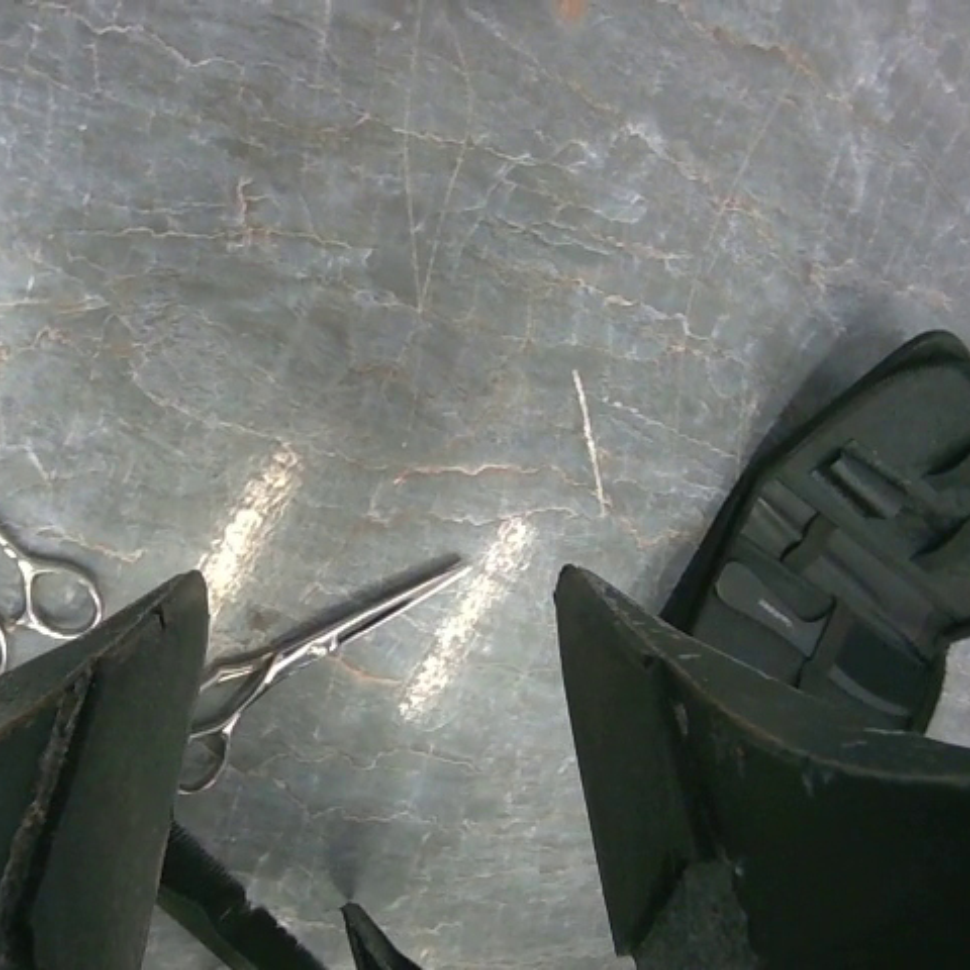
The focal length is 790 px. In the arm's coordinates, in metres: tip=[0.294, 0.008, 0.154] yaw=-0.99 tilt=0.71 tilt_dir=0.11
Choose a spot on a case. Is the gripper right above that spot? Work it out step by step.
Case: pixel (865, 546)
Going straight down, the gripper lands at: (234, 442)
Error right in the image ≈ 0.320 m
Error up in the image ≈ -0.079 m
Image right, in the arm's axes = (cos(yaw), sin(yaw)) = (cos(-0.99), sin(-0.99)) = (0.549, -0.836)
Image up, in the arm's axes = (-sin(yaw), cos(yaw)) = (0.836, 0.549)
Move = error right * image right + error up * image up = 0.320 * (0.549, -0.836) + (-0.079) * (0.836, 0.549) = (0.110, -0.311) m
Goal = tip + move = (0.294, 0.008) + (0.110, -0.311) = (0.404, -0.303) m
Length of the move = sqrt(0.110^2 + (-0.311)^2) = 0.330 m
Lined up (within 0.02 m)? 0.330 >= 0.02, so no
